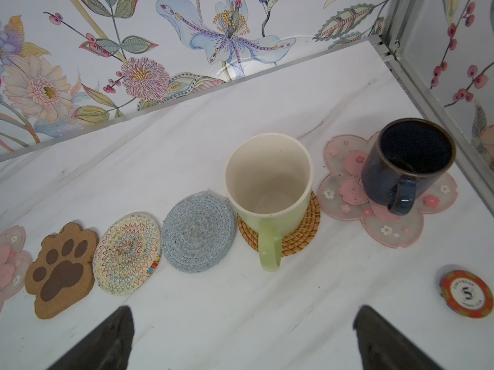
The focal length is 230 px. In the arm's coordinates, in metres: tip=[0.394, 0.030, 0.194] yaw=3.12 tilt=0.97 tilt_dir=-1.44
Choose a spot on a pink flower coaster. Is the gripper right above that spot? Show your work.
Pink flower coaster: at (345, 202)
Going straight down, the gripper lands at: (275, 318)
Gap right in the picture ≈ 0.098 m
Gap up in the picture ≈ 0.121 m
Picture right, in the arm's axes = (cos(yaw), sin(yaw)) = (cos(3.12), sin(3.12)) = (-1.000, 0.022)
Picture up, in the arm's axes = (-sin(yaw), cos(yaw)) = (-0.022, -1.000)
Move = gap right × picture right + gap up × picture up = 0.098 × (-1.000, 0.022) + 0.121 × (-0.022, -1.000) = (-0.101, -0.119) m
New position = tip + move = (0.394, 0.030) + (-0.101, -0.119) = (0.293, -0.089) m
Distance to move = √((-0.101)² + (-0.119)²) = 0.156 m
Lined up (within 0.02 m)? 0.156 ≥ 0.02, so no
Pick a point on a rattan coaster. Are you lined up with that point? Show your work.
Rattan coaster: at (300, 236)
Going straight down, the gripper lands at: (275, 318)
Gap right in the picture ≈ 0.038 m
Gap up in the picture ≈ 0.083 m
Picture right, in the arm's axes = (cos(yaw), sin(yaw)) = (cos(3.12), sin(3.12)) = (-1.000, 0.022)
Picture up, in the arm's axes = (-sin(yaw), cos(yaw)) = (-0.022, -1.000)
Move = gap right × picture right + gap up × picture up = 0.038 × (-1.000, 0.022) + 0.083 × (-0.022, -1.000) = (-0.040, -0.082) m
New position = tip + move = (0.394, 0.030) + (-0.040, -0.082) = (0.354, -0.052) m
Distance to move = √((-0.040)² + (-0.082)²) = 0.091 m
Lined up (within 0.02 m)? 0.091 ≥ 0.02, so no
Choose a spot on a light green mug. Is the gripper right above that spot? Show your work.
Light green mug: at (269, 168)
Going straight down, the gripper lands at: (275, 318)
Gap right in the picture ≈ 0.010 m, after correcting for the viewing angle (in raw pixels, the point is left of the landing spot)
Gap up in the picture ≈ 0.140 m
Picture right, in the arm's axes = (cos(yaw), sin(yaw)) = (cos(3.12), sin(3.12)) = (-1.000, 0.022)
Picture up, in the arm's axes = (-sin(yaw), cos(yaw)) = (-0.022, -1.000)
Move = gap right × picture right + gap up × picture up = 0.010 × (-1.000, 0.022) + 0.140 × (-0.022, -1.000) = (-0.013, -0.140) m
New position = tip + move = (0.394, 0.030) + (-0.013, -0.140) = (0.381, -0.110) m
Distance to move = √((-0.013)² + (-0.140)²) = 0.141 m
Lined up (within 0.02 m)? 0.141 ≥ 0.02, so no
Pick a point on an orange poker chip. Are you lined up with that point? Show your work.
Orange poker chip: at (466, 292)
Going straight down, the gripper lands at: (275, 318)
Gap right in the picture ≈ 0.186 m
Gap up in the picture ≈ 0.019 m
Picture right, in the arm's axes = (cos(yaw), sin(yaw)) = (cos(3.12), sin(3.12)) = (-1.000, 0.022)
Picture up, in the arm's axes = (-sin(yaw), cos(yaw)) = (-0.022, -1.000)
Move = gap right × picture right + gap up × picture up = 0.186 × (-1.000, 0.022) + 0.019 × (-0.022, -1.000) = (-0.186, -0.015) m
New position = tip + move = (0.394, 0.030) + (-0.186, -0.015) = (0.208, 0.015) m
Distance to move = √((-0.186)² + (-0.015)²) = 0.187 m
Lined up (within 0.02 m)? 0.187 ≥ 0.02, so no
